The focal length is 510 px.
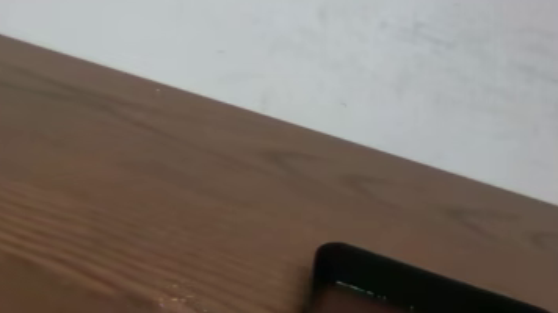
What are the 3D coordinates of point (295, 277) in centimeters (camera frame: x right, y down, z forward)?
(1.2, 9.2, 38.0)

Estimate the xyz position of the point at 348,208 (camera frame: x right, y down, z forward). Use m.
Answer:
(0.066, 0.051, 0.491)

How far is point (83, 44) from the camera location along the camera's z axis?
617 mm

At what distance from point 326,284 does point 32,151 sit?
27.3 centimetres

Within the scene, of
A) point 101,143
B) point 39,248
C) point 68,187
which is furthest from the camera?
point 101,143

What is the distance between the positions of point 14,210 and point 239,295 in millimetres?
174

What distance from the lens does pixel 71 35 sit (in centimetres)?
61.3

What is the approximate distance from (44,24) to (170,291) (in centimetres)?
43.1

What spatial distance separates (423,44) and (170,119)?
28.7 centimetres

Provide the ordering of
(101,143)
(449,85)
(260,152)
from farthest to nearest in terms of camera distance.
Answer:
1. (449,85)
2. (260,152)
3. (101,143)

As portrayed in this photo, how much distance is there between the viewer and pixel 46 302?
29.5cm

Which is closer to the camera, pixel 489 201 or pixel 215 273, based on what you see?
pixel 215 273

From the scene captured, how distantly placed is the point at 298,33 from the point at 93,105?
0.237 meters

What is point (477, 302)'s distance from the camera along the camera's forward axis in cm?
35.7

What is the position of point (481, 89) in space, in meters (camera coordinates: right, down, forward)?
(0.225, -0.073, 0.581)

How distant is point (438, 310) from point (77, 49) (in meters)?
0.504

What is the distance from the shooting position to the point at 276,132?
1.958 feet

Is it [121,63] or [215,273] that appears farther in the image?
[121,63]

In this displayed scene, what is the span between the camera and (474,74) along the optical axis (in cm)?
57.4

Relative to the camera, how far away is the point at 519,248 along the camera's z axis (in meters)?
0.515

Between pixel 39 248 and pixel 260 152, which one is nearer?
pixel 39 248

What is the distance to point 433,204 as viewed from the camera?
1.791 ft

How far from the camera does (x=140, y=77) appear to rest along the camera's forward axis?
62.6 cm
